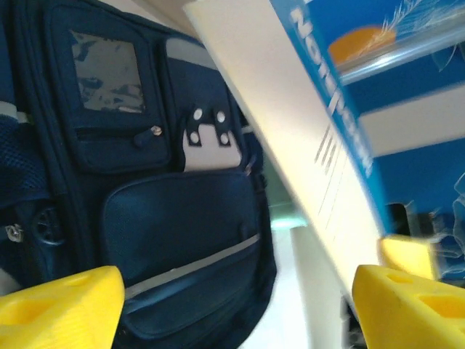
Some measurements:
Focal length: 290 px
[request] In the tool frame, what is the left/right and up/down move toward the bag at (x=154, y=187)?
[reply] left by 8.5 cm and down by 7.0 cm
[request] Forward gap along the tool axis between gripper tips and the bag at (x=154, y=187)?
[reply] 19.3 cm
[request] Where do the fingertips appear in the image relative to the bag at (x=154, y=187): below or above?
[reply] below
